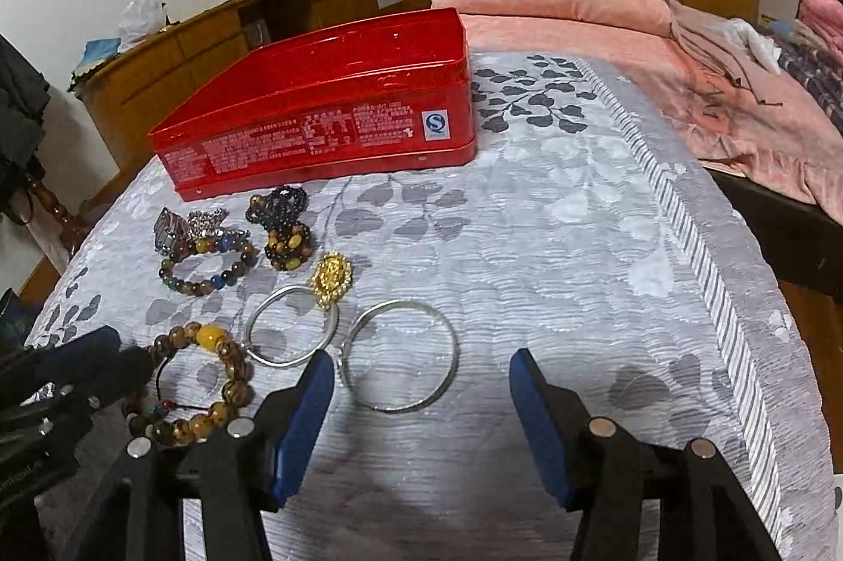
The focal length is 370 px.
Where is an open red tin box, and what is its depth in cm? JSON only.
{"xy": [326, 115], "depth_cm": 20.3}
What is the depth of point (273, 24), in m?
1.72
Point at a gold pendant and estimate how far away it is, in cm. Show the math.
Position in the image: (331, 279)
Opposite edges: (316, 297), (347, 258)
Size in the image = sqrt((347 - 316)^2 + (297 - 258)^2) = 50 px
True size ≈ 2.5 cm
Distance = focal length * true size / size in the image = 370 * 2.5 / 50 = 18.5 cm
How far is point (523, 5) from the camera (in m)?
0.70
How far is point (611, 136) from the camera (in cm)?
23.1
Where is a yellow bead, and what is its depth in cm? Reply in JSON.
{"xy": [210, 338], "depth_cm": 15.2}
